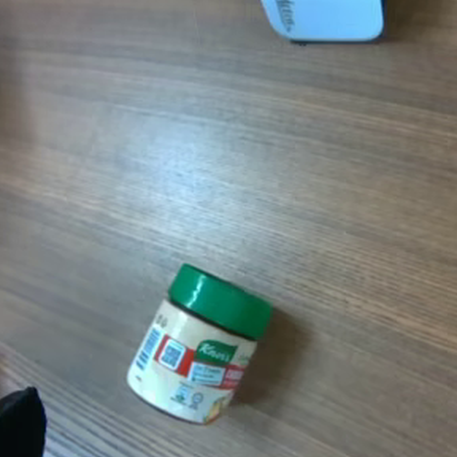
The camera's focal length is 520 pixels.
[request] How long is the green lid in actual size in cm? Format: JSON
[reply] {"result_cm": 6.2}
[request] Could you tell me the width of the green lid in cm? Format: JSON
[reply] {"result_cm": 2.4}
